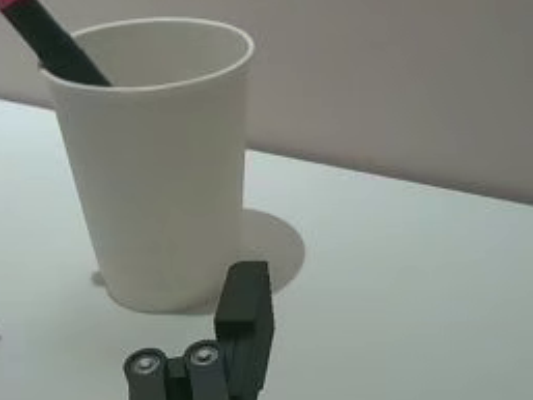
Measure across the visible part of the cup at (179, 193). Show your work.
Physical size ≈ 13.7 cm
Endpoints: (138, 19), (208, 311)
Size in the image = sqrt((208 - 138)^2 + (311 - 19)^2) = 300 px
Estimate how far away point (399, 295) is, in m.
0.377
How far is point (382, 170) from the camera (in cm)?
48.9
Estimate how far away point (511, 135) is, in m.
0.451
